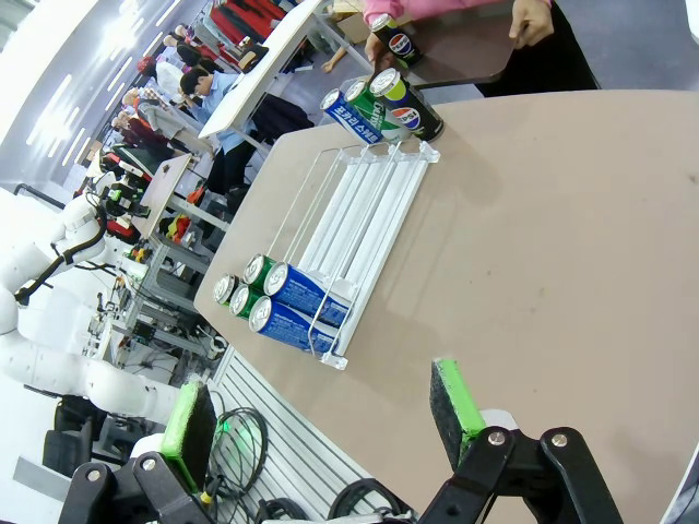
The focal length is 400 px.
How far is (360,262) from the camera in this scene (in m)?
0.642

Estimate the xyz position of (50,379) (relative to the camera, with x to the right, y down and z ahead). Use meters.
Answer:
(-0.704, 0.252, 0.719)

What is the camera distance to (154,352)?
316.4 cm

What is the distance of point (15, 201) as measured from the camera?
2.736 m

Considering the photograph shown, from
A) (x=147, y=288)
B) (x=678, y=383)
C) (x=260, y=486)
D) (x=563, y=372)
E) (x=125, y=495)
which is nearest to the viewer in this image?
(x=125, y=495)

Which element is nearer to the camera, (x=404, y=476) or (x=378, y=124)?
(x=404, y=476)

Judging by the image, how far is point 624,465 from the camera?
0.269 metres

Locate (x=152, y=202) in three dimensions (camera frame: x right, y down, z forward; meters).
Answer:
(-1.378, -0.484, 2.504)

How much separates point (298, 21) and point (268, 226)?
1.608m

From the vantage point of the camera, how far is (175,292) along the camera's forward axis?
2.873 m

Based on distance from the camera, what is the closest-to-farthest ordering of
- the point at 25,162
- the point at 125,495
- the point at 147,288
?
the point at 125,495, the point at 147,288, the point at 25,162

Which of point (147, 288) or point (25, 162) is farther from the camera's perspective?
point (25, 162)

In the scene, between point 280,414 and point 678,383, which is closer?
point 678,383

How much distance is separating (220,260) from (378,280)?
0.650 m

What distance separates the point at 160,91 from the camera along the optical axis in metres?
3.742

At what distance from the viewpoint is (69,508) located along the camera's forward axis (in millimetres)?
65

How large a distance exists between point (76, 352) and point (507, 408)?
2.698m

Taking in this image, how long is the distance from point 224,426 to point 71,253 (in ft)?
2.052

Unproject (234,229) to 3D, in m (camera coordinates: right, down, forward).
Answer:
(-0.338, -0.123, 1.118)

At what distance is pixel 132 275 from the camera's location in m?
2.406

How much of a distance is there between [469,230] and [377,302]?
17.2cm

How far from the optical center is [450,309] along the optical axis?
1.611ft

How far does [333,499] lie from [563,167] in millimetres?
674
